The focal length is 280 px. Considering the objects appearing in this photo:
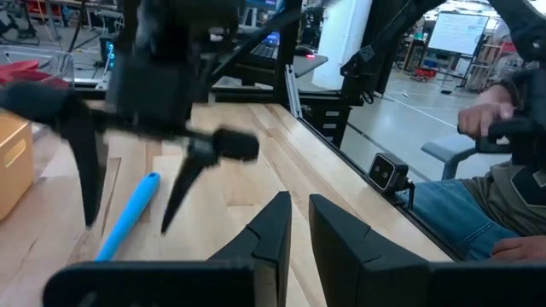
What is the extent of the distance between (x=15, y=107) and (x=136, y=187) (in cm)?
18.2

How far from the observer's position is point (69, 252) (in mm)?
248

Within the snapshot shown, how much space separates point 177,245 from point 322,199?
0.730 feet

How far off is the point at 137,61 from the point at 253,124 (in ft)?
1.35

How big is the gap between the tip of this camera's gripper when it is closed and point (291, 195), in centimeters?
27.6

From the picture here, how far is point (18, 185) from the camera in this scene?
279mm

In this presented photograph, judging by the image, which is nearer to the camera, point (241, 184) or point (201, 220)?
point (201, 220)

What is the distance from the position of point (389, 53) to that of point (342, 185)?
53.7cm

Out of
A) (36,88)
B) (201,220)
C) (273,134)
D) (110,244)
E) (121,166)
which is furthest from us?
(273,134)

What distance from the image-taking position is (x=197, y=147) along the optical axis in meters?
0.23

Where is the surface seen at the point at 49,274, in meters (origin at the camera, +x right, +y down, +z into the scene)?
(-0.188, 0.098, 0.228)

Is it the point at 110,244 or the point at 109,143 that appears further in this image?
the point at 109,143

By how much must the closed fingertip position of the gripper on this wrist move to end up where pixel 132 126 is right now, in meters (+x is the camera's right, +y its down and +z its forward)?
(-0.117, -0.041, 0.095)

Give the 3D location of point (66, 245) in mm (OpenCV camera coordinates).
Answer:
(-196, 83, 255)

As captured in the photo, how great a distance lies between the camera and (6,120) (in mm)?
299

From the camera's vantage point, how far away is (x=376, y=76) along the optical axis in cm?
78.8

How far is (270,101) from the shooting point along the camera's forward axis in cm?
74.7

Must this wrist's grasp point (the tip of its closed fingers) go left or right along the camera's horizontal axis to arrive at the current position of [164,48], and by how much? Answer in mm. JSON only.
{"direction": "left", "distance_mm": 86}

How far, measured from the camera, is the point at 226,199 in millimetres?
355

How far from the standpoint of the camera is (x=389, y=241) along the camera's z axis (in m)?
0.07

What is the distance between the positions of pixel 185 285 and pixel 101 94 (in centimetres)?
69.7

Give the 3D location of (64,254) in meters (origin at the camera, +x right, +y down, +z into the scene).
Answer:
(-0.190, 0.088, 0.246)

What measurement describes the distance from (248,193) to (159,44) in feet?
0.75

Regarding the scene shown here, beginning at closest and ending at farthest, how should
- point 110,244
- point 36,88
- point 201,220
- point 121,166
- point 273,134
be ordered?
point 36,88, point 110,244, point 201,220, point 121,166, point 273,134

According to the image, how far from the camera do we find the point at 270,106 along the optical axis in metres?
0.73

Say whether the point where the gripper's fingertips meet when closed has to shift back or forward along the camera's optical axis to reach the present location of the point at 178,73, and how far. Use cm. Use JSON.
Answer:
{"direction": "forward", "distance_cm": 7.5}

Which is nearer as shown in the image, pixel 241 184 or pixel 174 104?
pixel 174 104
